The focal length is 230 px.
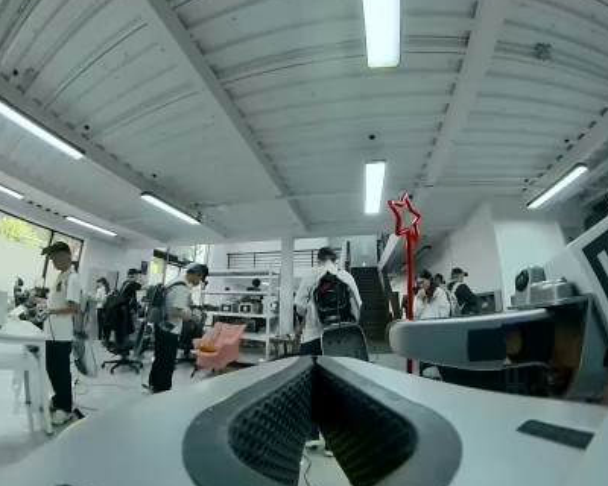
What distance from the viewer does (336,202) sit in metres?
4.051

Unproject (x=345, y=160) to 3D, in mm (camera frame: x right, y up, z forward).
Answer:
(540, 1085, 2872)

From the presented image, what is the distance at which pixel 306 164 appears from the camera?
9.873 feet

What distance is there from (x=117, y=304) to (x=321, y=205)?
3828mm

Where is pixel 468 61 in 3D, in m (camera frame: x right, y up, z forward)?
(1.314, 1.482, 1.316)

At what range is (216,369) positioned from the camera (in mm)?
3572

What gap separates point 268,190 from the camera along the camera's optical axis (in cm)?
367.7

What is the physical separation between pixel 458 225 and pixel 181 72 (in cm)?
533.6

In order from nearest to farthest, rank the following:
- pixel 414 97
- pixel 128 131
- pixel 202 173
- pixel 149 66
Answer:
1. pixel 149 66
2. pixel 414 97
3. pixel 128 131
4. pixel 202 173

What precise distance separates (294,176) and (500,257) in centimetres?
368.6

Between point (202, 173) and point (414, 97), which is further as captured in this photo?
point (202, 173)

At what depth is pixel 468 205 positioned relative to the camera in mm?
3786

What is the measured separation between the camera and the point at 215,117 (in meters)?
2.164

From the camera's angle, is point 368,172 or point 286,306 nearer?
point 368,172

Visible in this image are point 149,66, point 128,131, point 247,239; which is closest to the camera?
point 149,66

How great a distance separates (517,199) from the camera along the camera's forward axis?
3280mm

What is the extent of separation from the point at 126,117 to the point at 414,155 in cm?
343.7

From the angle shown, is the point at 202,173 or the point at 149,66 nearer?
the point at 149,66

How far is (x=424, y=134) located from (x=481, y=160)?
107.1 centimetres

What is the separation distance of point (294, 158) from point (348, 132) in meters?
0.806

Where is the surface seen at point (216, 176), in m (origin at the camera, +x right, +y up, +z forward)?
(-1.312, 0.993, 3.278)

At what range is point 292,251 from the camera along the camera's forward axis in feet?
15.976

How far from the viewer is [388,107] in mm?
1998
